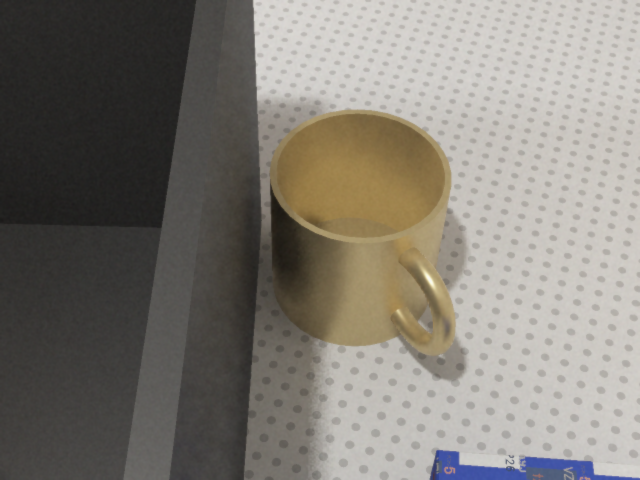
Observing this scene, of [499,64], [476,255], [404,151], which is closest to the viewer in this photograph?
[404,151]

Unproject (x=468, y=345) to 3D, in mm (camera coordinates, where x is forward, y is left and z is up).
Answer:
(485, -73, -52)

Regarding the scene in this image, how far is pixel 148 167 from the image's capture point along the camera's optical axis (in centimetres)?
48.7

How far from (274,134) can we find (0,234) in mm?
163

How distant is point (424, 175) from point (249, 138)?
101mm

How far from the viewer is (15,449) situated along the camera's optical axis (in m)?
0.441

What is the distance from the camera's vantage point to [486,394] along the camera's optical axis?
46.8 centimetres

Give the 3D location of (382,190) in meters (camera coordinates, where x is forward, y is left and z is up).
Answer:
(0.508, -0.032, 0.025)

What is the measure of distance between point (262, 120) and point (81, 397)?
204 mm

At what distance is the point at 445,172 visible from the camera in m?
0.447

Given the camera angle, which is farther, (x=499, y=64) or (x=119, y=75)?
(x=499, y=64)

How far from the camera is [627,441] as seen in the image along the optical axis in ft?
1.488

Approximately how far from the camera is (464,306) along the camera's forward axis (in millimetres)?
499

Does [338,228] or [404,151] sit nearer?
[404,151]

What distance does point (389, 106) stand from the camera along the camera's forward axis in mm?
591

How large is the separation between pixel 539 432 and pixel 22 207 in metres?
0.283

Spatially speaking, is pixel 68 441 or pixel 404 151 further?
pixel 404 151

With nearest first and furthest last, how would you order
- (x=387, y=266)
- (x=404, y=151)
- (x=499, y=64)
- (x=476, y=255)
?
1. (x=387, y=266)
2. (x=404, y=151)
3. (x=476, y=255)
4. (x=499, y=64)

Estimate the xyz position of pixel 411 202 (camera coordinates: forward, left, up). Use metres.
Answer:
(0.500, -0.046, 0.019)

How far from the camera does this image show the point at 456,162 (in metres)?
0.563

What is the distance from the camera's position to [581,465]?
15.97 inches

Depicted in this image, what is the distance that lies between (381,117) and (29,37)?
16.3 centimetres

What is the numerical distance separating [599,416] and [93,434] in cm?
23.4
